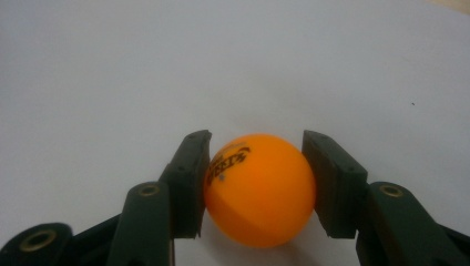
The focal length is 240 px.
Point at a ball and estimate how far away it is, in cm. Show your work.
Location: (259, 187)
Edge pixels: (259, 134), (259, 246)
Apparent size = 246 - 134 = 112 px
True size ≈ 3.4 cm
Distance from the camera = focal length × true size / apparent size = 240 × 3.4 / 112 = 7.3 cm
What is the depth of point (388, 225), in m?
0.054
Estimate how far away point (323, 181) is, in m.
0.078
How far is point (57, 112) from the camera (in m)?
0.157
